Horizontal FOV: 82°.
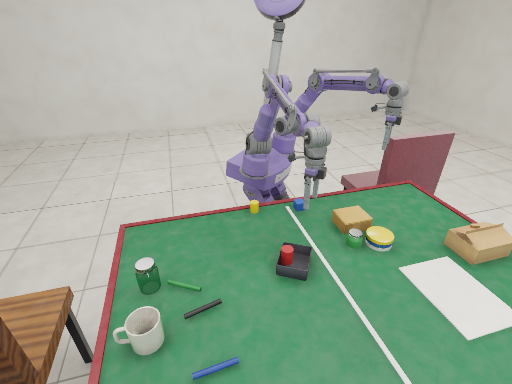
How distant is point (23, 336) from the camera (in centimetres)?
111.6

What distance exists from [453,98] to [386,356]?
5348 mm

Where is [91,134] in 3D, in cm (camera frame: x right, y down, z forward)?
(-255.9, -89.5, 454.8)

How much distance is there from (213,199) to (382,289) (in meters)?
2.15

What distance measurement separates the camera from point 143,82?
4.40m

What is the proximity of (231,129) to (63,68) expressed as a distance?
8.165 ft

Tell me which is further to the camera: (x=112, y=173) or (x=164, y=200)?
(x=112, y=173)

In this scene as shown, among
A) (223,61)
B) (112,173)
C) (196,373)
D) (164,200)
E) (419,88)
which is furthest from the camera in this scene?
(419,88)

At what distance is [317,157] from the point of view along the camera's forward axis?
945 millimetres

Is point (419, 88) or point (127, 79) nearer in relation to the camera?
point (127, 79)

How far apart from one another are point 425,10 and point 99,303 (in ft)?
20.80

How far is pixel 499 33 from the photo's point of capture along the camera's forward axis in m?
4.02

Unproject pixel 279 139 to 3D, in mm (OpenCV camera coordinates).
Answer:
(142, -317, 1763)

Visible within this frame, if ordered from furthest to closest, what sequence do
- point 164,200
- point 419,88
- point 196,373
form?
1. point 419,88
2. point 164,200
3. point 196,373

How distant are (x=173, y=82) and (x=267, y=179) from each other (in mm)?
3598

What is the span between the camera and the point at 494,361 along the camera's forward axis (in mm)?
770

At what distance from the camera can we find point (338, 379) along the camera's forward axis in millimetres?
732

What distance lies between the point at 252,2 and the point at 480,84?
359.7 centimetres

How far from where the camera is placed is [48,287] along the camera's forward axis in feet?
6.44

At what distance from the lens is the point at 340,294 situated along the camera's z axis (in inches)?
37.82

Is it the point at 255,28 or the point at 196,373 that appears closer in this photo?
the point at 196,373

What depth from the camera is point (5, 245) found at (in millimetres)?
2335

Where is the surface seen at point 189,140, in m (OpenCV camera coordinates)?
(-1.002, -0.776, 4.405)
